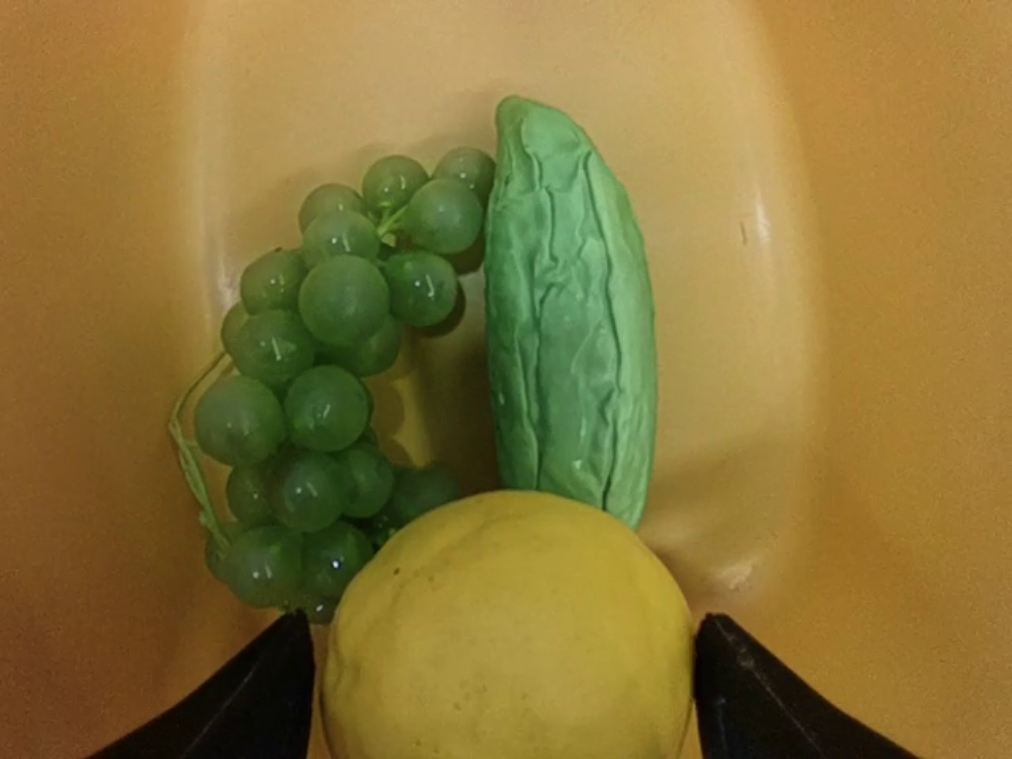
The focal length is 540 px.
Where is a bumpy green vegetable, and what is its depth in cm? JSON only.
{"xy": [566, 277], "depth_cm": 11.1}
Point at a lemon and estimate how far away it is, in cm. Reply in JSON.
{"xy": [514, 628], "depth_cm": 7.2}
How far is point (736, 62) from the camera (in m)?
0.140
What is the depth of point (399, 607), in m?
0.077
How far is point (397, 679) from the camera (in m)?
0.069
